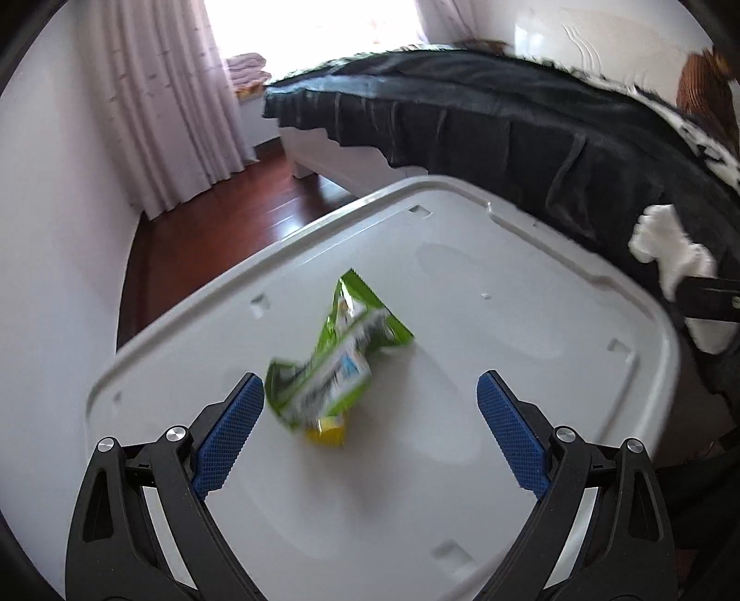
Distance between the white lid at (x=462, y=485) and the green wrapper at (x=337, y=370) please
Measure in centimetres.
11.9 cm
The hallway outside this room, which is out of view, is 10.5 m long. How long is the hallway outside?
10.5 m.
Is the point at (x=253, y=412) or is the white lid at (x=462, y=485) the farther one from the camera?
The white lid at (x=462, y=485)
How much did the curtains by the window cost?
I can't tell the price of the curtains from a photo.
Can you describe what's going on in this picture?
A gripper with blue pads reaches over a white plastic surface with a crumpled green wrapper and something yellow on it, in a room with a dark-covered bed, pale curtains and a reddish wood floor.
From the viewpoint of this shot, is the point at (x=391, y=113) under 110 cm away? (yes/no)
Yes
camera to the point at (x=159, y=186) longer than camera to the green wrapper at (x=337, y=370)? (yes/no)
Yes
